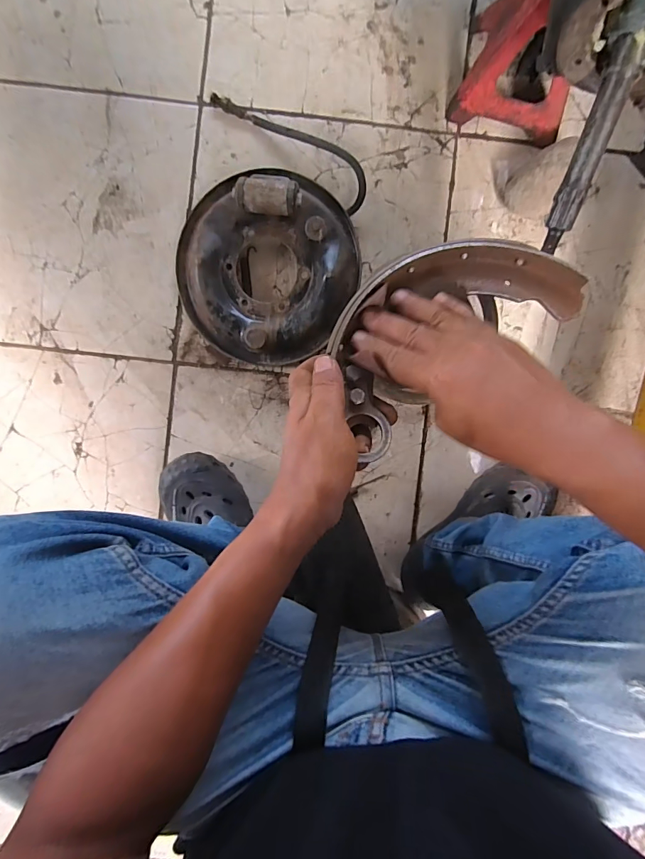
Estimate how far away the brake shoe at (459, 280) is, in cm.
31.5
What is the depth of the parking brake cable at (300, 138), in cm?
62.0
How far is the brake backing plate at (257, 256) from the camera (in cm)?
60.2
